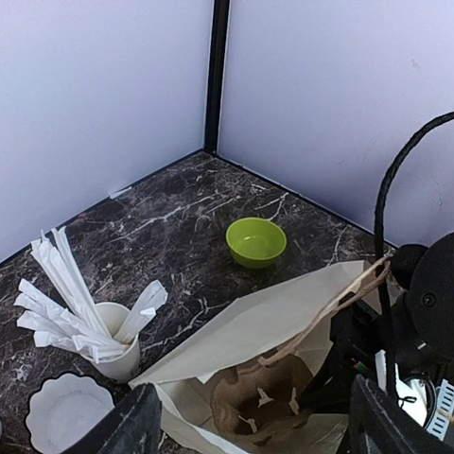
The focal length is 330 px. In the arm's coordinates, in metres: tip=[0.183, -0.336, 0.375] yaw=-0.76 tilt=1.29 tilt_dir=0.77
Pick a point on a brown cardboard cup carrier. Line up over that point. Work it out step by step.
Brown cardboard cup carrier: pixel (265, 402)
Spot straight below the gripper: below the picture
Offset right in the picture ~ 0.042 m
Offset up in the picture ~ 0.083 m
Picture right, in the arm's axes = (cos(yaw), sin(yaw)) = (cos(-0.76), sin(-0.76)) = (0.725, -0.689)
Picture up, in the arm's axes = (-sin(yaw), cos(yaw)) = (0.689, 0.725)
Move = offset right * picture right + offset up * picture up = 0.042 * (0.725, -0.689) + 0.083 * (0.689, 0.725) = (0.088, 0.031) m
Target = tip + move = (0.183, -0.336) + (0.088, 0.031) = (0.271, -0.305) m
Length of the move = sqrt(0.088**2 + 0.031**2) = 0.093 m
Lined up before moving (within 0.02 m)? 0.093 >= 0.02, so no
